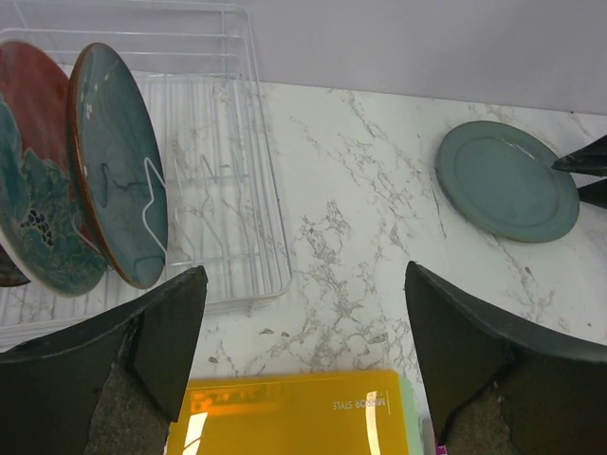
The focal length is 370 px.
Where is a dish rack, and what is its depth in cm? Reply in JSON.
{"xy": [188, 52], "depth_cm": 53.1}
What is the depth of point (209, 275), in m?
0.42
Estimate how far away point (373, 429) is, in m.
0.35
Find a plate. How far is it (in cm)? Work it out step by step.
Pixel: (496, 175)
Edge pixels: (439, 148), (577, 217)
Apparent size = sqrt((577 - 439)^2 + (217 - 148)^2) = 154 px
Physical size: about 22.0 cm
Depth = focal length * physical size / apparent size = 370 * 22.0 / 154 = 52.9 cm
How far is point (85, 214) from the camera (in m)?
0.24
